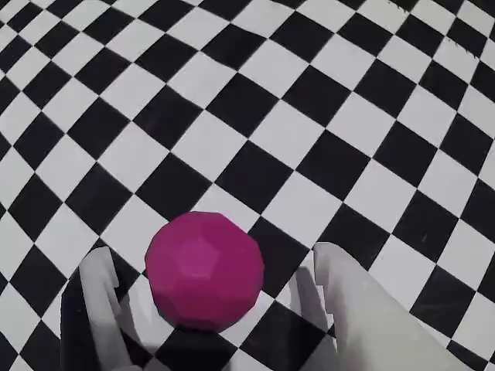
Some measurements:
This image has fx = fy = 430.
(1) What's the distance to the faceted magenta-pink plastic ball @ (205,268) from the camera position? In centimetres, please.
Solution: Maybe 10.2 centimetres.
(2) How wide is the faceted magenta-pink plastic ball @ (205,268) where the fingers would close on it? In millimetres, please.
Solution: Just about 32 millimetres.
